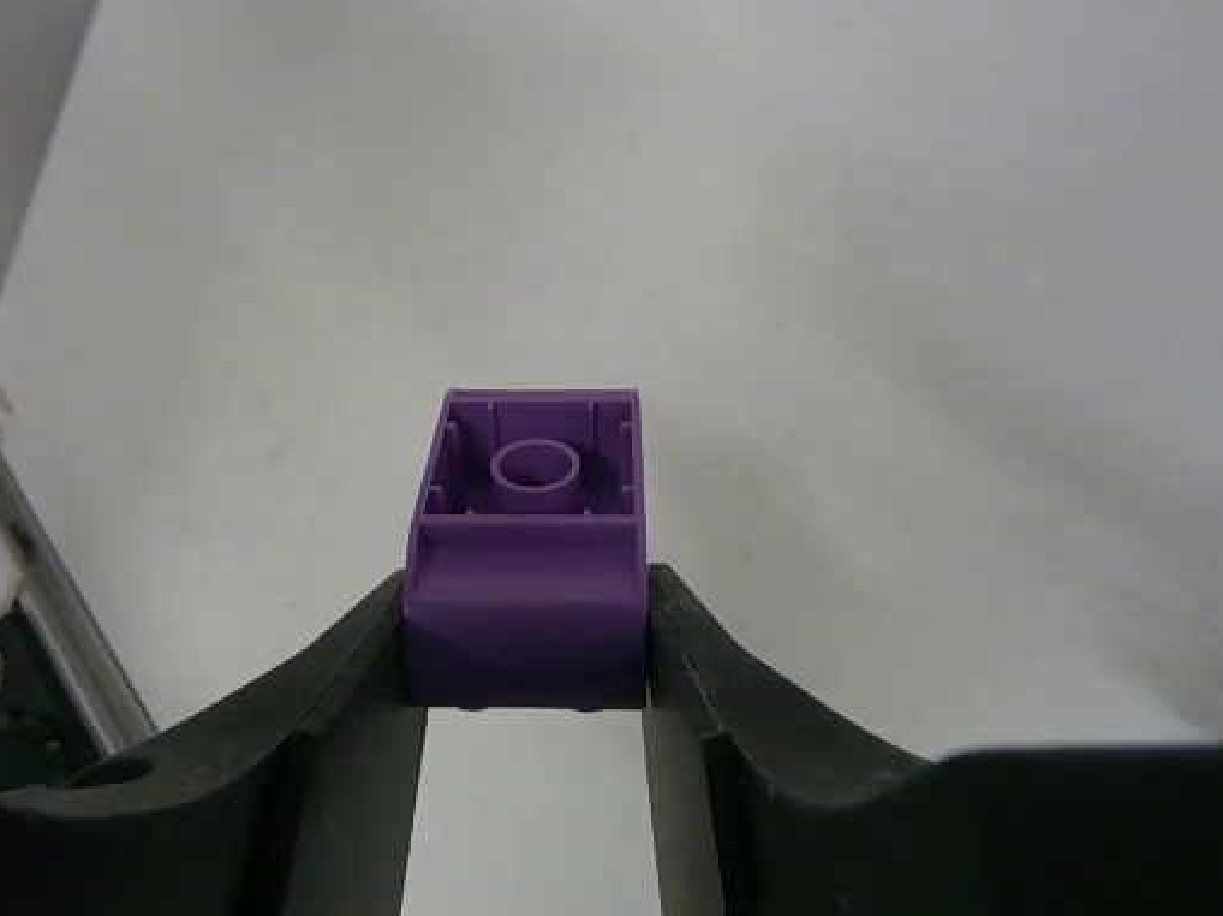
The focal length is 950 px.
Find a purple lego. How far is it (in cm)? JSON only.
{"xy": [525, 554], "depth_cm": 13.2}
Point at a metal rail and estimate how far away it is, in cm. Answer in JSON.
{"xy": [10, 530], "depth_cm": 53.8}
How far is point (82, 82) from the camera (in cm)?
51.6
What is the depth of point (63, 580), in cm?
50.7
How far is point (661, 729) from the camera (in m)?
0.106
